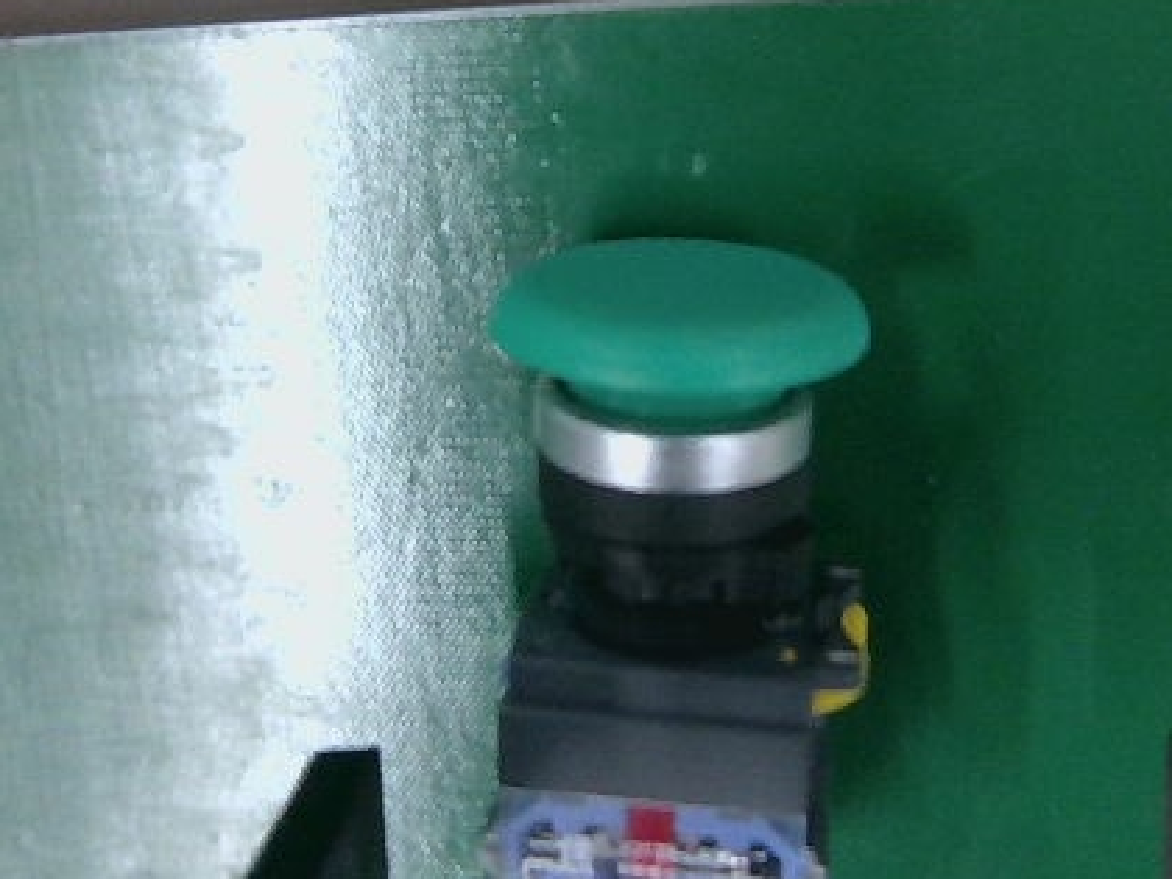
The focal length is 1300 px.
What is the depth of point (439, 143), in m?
0.150
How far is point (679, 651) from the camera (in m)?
0.132
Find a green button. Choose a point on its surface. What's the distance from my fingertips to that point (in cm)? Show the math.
Where the fingertips would meet: at (765, 771), depth: about 16.0 cm
Green button: at (659, 330), depth: about 12.9 cm
Forward = object depth - fingertip depth = 12.9 - 16.0 = -3.1 cm
Right of the fingertips: about -1.3 cm
Down from the fingertips: about -5.5 cm
Straight-line distance = sqrt(forward^2 + right^2 + down^2) = sqrt((-3.1)^2 + (-1.3)^2 + (-5.5)^2) = 6.4 cm
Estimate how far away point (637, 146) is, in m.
0.147
